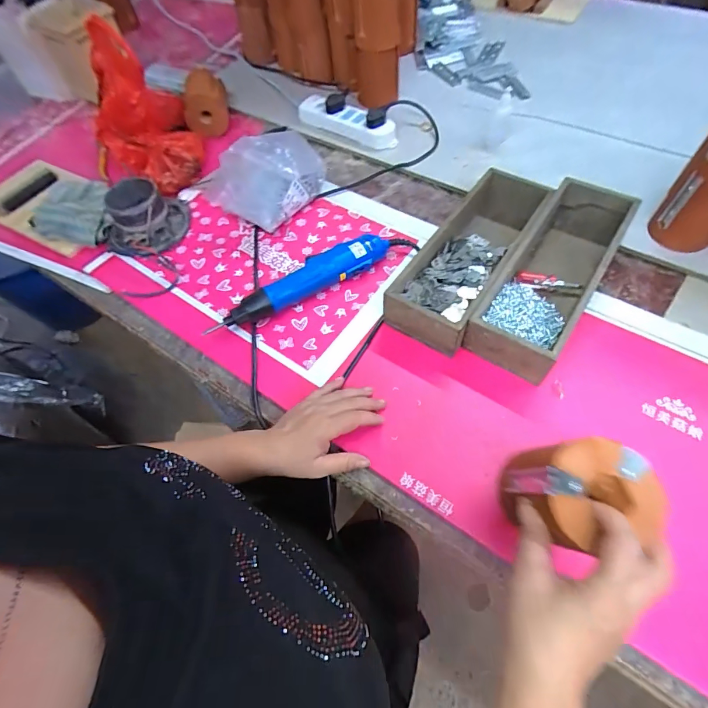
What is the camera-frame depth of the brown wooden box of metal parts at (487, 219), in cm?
54.4
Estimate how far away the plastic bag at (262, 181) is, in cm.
59.3
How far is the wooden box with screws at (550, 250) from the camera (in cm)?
51.3
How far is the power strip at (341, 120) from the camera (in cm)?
73.0
